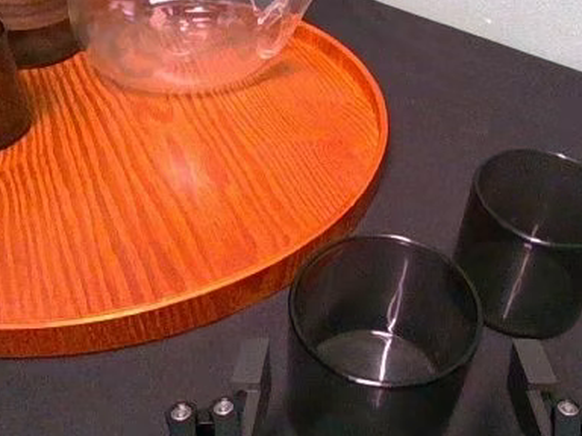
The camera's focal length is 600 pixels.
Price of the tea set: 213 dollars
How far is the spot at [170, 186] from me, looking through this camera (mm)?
327

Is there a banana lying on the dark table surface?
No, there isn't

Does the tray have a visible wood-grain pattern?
Yes, it does

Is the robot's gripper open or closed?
The gripper is open.

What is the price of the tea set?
213 dollars

